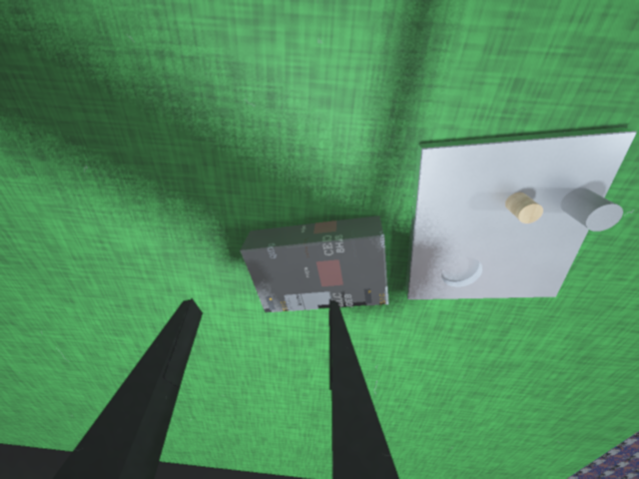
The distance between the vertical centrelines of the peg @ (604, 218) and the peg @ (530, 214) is 3cm.
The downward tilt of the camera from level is 56°.
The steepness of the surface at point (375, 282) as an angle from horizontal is 0°.
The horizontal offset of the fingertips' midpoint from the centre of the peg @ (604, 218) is 15cm.
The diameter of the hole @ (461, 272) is 2cm.
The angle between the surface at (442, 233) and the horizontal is 0°.
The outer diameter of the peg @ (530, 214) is 1cm.
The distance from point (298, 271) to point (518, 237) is 12cm.
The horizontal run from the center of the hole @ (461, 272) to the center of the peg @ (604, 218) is 6cm.
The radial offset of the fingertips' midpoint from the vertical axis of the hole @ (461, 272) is 11cm.
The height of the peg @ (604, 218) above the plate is 2cm.
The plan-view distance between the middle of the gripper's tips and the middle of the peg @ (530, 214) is 13cm.
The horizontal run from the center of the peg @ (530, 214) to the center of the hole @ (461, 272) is 5cm.
